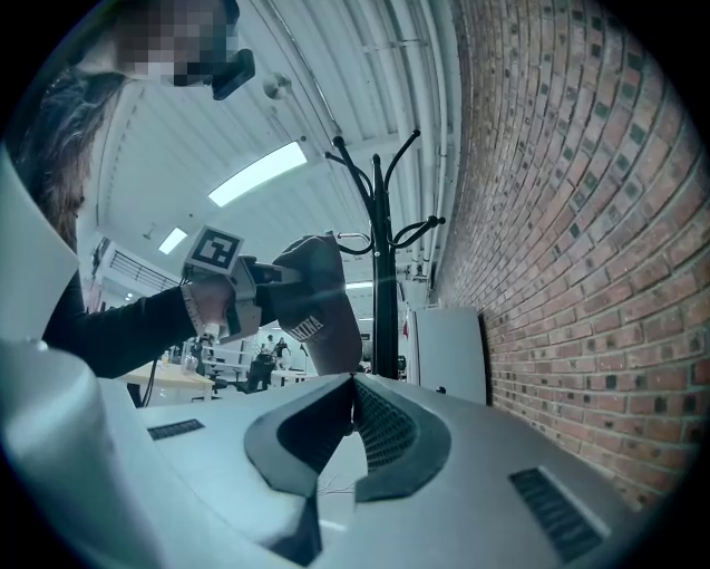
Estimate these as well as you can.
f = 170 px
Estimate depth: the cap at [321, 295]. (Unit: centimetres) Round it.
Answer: The cap at [321, 295] has a depth from the camera of 29 cm.
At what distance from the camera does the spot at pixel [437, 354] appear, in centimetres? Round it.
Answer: The spot at pixel [437, 354] sits 112 cm from the camera.
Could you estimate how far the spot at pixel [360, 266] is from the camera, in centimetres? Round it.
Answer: Relative to the camera, the spot at pixel [360, 266] sits at a depth of 321 cm.
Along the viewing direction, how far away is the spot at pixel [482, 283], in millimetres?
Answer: The camera sees the spot at pixel [482, 283] at a depth of 1153 mm.
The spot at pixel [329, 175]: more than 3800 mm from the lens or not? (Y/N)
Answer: N
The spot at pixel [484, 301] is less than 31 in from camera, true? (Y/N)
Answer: N
